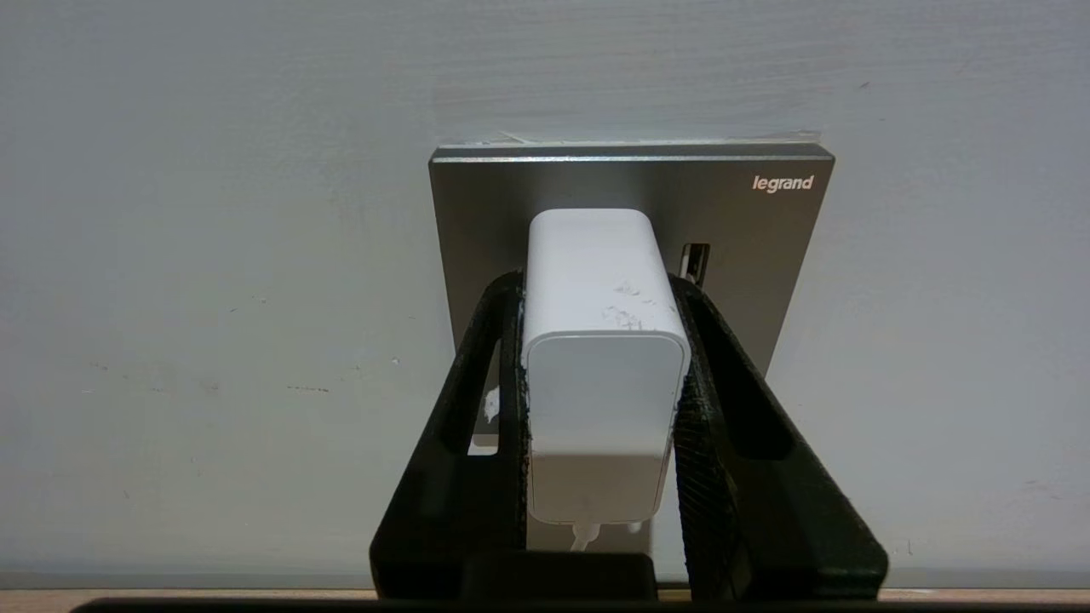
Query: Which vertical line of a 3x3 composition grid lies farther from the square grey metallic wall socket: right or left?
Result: left
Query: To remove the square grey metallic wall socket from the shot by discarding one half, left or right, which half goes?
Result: right
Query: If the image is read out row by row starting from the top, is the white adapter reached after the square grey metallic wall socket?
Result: yes
